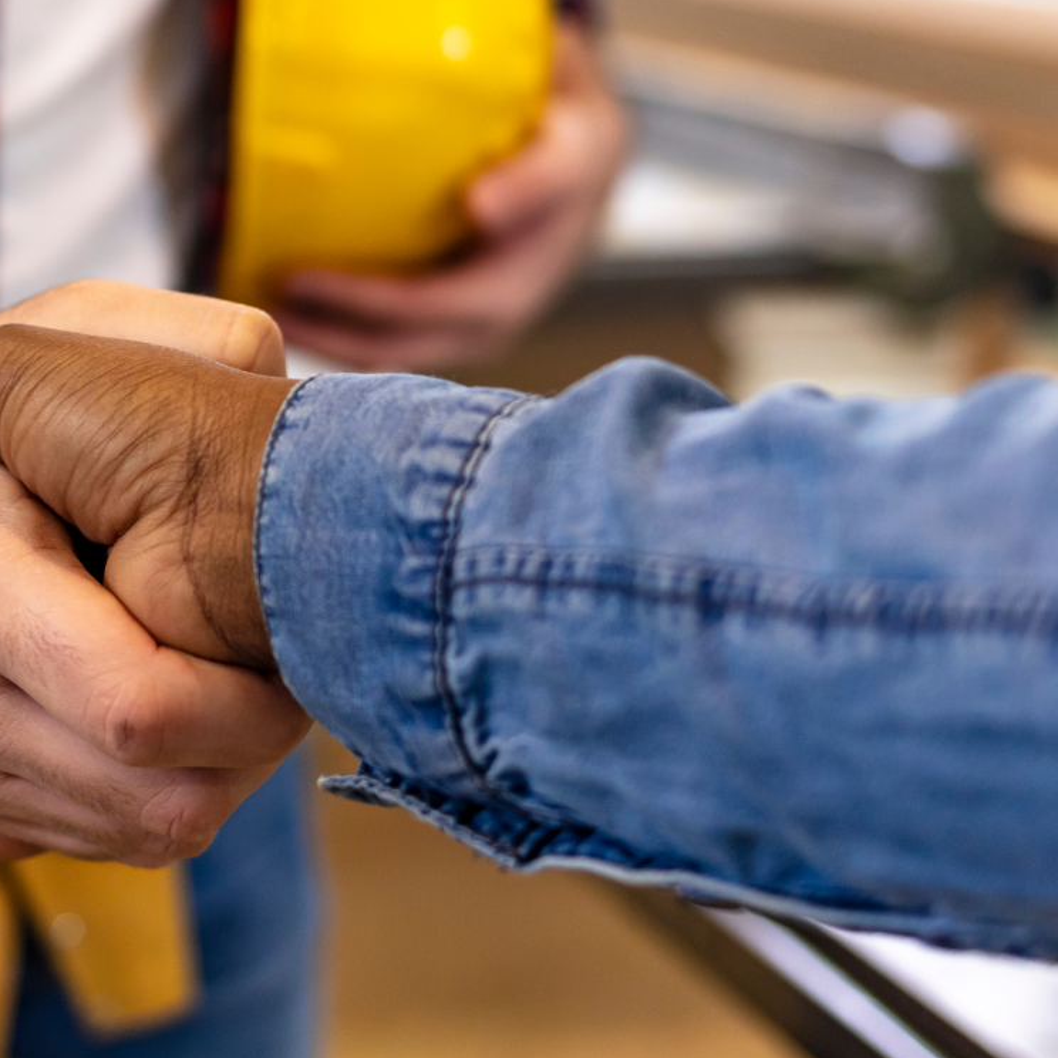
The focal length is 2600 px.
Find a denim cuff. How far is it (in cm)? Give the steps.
Location: (371, 558)
Endpoints: (366, 377), (376, 765)
Span in the image = √((376 - 366)² + (765 - 377)²) = 388 px
Actual span ≈ 10.0 cm
Distance = focal length · actual span / span in the image = 2600 · 10.0 / 388 = 67.0 cm
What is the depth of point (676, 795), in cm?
62.6
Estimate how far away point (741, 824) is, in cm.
62.0
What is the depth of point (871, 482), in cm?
60.1
